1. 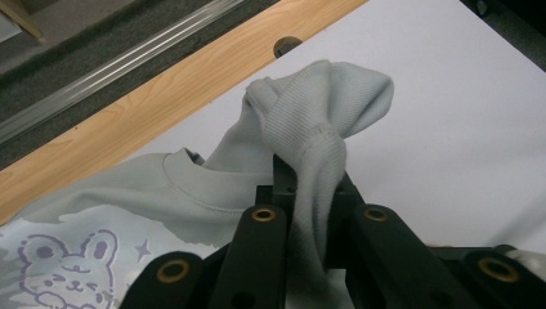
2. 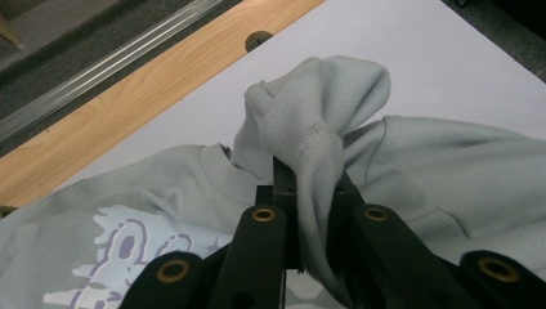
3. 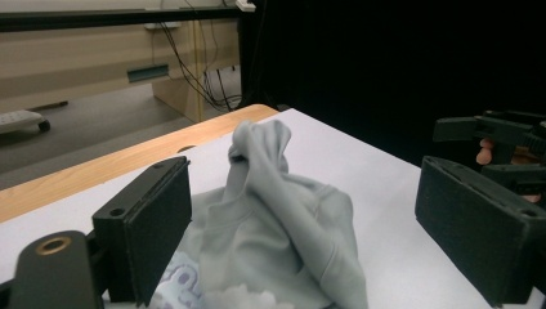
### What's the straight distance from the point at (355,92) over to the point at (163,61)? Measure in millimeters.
967

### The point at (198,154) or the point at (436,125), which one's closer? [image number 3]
point at (436,125)

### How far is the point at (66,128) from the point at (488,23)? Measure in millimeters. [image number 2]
1550

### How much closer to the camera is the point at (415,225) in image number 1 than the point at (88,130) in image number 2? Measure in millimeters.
62

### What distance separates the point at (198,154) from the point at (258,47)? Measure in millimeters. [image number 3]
900

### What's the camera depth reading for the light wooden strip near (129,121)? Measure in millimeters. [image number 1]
396

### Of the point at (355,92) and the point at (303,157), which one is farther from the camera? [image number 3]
point at (355,92)

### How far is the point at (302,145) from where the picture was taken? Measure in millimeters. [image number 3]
503

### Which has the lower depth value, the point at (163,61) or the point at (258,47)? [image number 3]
point at (258,47)

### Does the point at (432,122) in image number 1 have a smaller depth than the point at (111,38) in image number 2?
yes

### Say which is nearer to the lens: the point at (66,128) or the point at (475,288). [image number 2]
point at (475,288)

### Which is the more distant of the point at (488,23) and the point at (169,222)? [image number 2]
point at (488,23)

